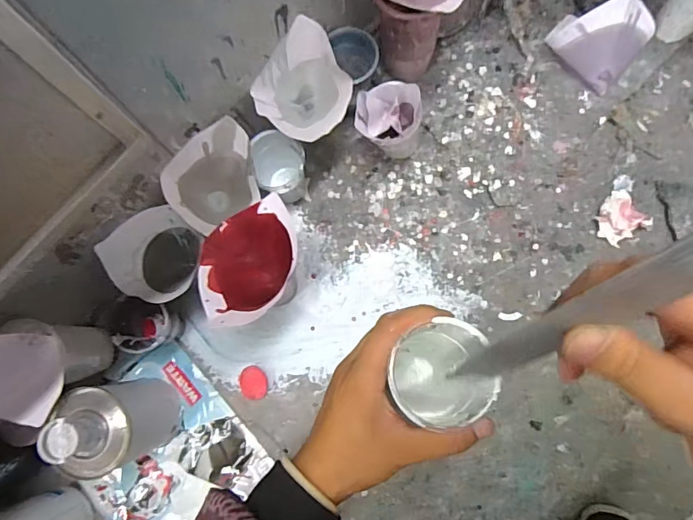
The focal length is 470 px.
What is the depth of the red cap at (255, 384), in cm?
63.3
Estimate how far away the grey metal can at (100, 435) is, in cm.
55.6
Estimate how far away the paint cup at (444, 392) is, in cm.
34.7
